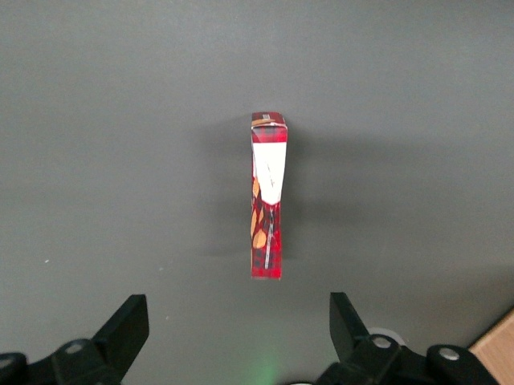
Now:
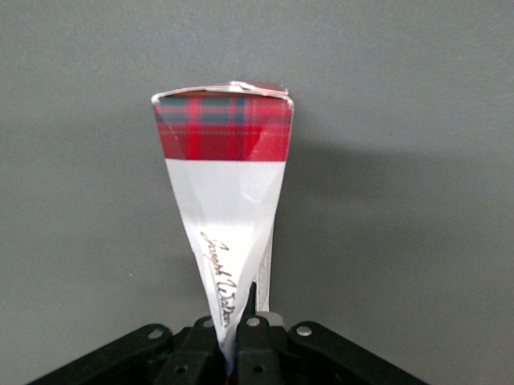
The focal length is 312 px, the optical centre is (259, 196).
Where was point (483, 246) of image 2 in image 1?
[377, 178]
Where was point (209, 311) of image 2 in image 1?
[250, 216]
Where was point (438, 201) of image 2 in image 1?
[354, 158]
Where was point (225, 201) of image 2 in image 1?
[267, 156]
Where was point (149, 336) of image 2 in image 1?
on the gripper
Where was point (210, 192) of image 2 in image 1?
[262, 153]
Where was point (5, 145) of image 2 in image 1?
[160, 139]
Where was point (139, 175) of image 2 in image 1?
[219, 150]
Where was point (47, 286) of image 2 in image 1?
[173, 206]
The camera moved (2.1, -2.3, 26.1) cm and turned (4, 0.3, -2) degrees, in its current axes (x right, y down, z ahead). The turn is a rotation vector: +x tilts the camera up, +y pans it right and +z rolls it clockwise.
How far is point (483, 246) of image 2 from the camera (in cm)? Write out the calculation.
Match in image 1: (377, 178)
Lens distortion: small
With the camera's turn undone = (377, 178) rotated by (-4, -0.3, 2) degrees = (375, 204)
Disparity in x = 375 - 483 = -108 px
Pixels from centre = 375 - 259 = 116 px
Depth = (focal length * move right - pixels from centre * move ahead) / disparity = (312 * 2.1 - 116 * 26.1) / (-108) = (655.2 - 3027.6) / (-108) = -2372.4 / (-108) = 22.0 cm
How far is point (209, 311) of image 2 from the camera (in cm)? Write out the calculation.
Match in image 1: (250, 216)
Lens distortion: small
With the camera's turn undone = (250, 216) rotated by (-4, -0.3, 2) degrees = (247, 238)
Disparity in y = 238 - 311 = -73 px
Pixels from centre = 238 - 196 = 42 px
Depth = (focal length * move down - pixels from centre * move ahead) / disparity = (312 * (-2.3) - 42 * 26.1) / (-73) = (-717.6 - 1096.2) / (-73) = -1813.8 / (-73) = 24.8 cm
